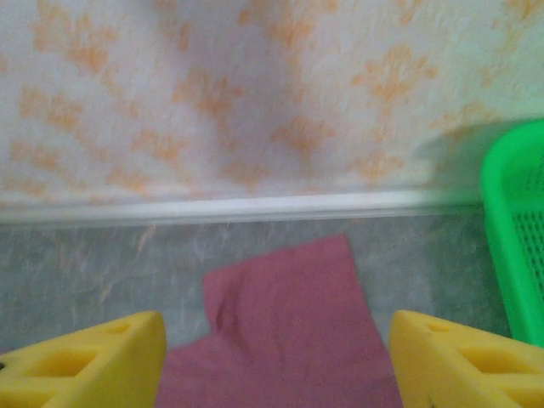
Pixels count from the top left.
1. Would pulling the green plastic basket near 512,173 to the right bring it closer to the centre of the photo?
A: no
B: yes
A
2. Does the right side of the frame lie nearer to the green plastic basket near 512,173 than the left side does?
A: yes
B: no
A
